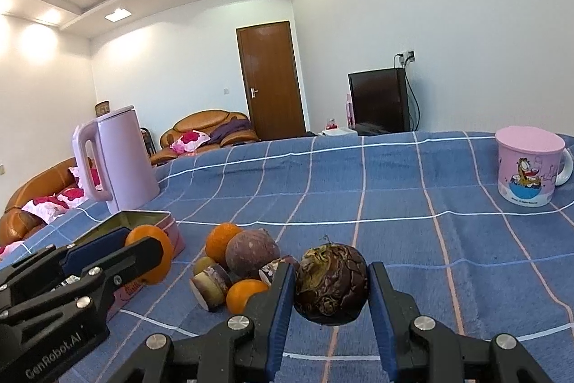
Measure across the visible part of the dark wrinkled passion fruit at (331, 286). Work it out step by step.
True span ~ 3.5 cm
Edge pixels: (329, 326), (335, 242)
Span in pixels = sqrt((335 - 329)**2 + (326 - 242)**2) = 84 px
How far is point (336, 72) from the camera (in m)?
2.784
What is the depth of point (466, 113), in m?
1.242
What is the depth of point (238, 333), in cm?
7.2
